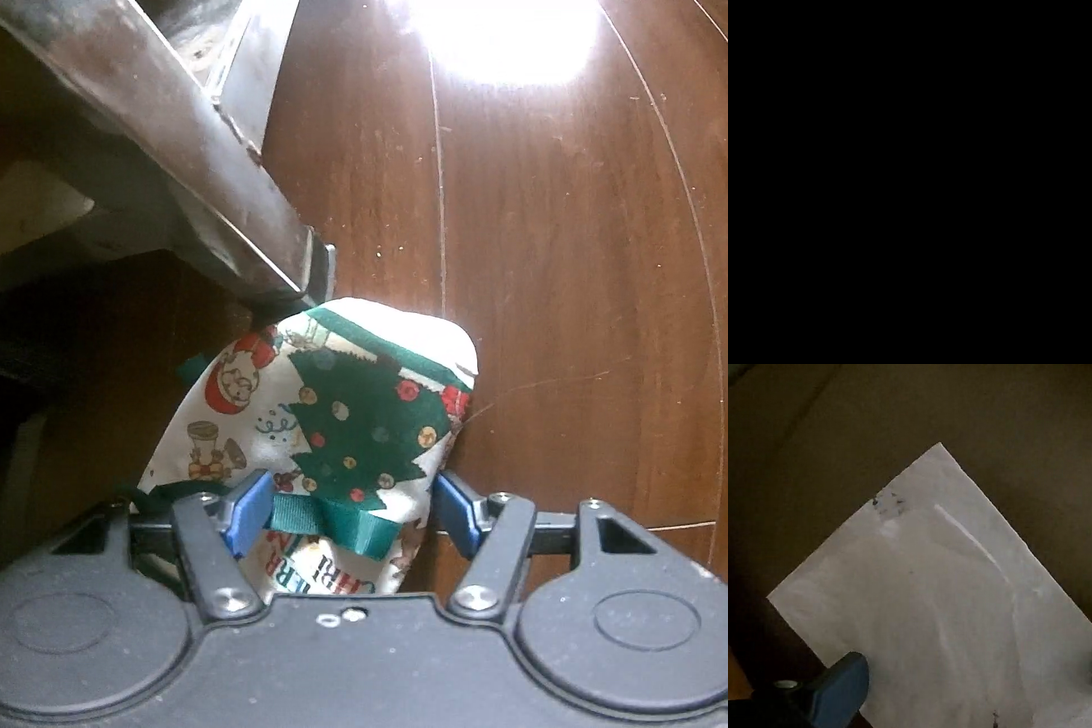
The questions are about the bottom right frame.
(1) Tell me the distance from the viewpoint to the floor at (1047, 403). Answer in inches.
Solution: 5.8 in.
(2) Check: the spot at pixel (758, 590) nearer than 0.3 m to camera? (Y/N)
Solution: Y.
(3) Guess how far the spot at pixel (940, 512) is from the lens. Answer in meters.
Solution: 0.154 m.
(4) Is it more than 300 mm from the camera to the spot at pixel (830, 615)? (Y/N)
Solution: N.
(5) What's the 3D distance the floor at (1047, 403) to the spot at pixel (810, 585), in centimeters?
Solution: 10.7 cm.
